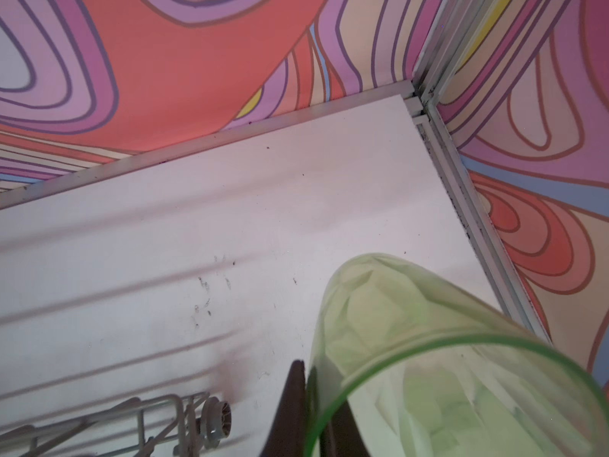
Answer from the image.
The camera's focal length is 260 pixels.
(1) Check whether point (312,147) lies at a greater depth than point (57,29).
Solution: yes
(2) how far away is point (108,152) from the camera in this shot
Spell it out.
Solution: thirty-four centimetres
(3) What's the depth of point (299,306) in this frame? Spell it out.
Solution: twenty-eight centimetres
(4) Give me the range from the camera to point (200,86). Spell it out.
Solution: twenty-nine centimetres
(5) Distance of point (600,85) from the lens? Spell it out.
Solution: twenty centimetres
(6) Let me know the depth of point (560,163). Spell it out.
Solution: twenty-four centimetres
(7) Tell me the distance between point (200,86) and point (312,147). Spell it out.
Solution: fourteen centimetres
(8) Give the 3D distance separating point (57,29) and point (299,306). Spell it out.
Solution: thirty-one centimetres
